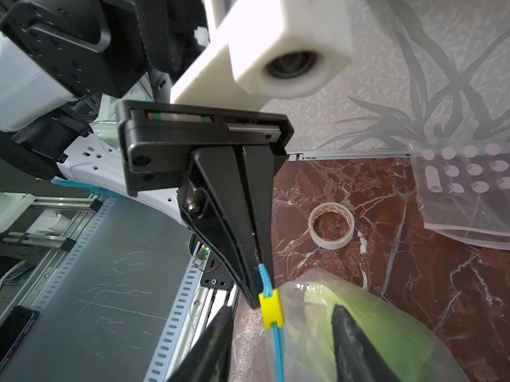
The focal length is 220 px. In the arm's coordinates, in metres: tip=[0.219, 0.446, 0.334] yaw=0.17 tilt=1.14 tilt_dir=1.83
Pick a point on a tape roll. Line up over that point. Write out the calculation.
Tape roll: at (326, 207)
Where the gripper would land: (287, 321)
Error right in the image ≈ 0.041 m
Error up in the image ≈ 0.252 m
Image right, in the arm's axes = (cos(yaw), sin(yaw)) = (cos(0.17), sin(0.17)) = (0.986, 0.169)
Image up, in the arm's axes = (-sin(yaw), cos(yaw)) = (-0.169, 0.986)
Move = error right * image right + error up * image up = 0.041 * (0.986, 0.169) + 0.252 * (-0.169, 0.986) = (-0.002, 0.255) m
New position = tip + move = (0.219, 0.446) + (-0.002, 0.255) = (0.217, 0.701) m
Distance to move = sqrt((-0.002)^2 + 0.255^2) = 0.255 m
Lined up before the move (within 0.02 m)? 0.255 >= 0.02, so no
